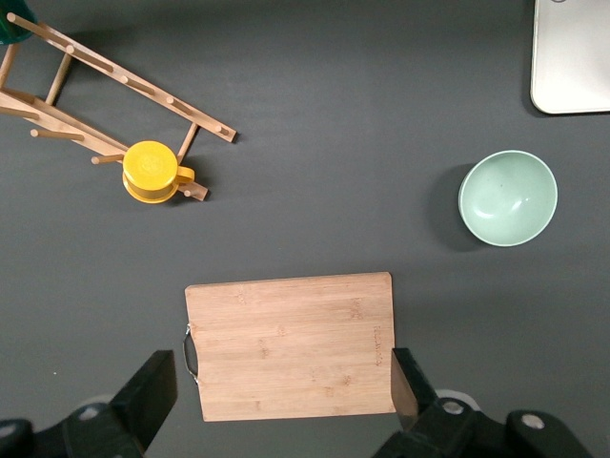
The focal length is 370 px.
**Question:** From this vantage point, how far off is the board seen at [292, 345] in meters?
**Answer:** 0.604 m

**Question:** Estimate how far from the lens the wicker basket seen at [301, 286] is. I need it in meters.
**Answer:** No wicker basket visible

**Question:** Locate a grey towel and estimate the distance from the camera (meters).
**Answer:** Not in the image

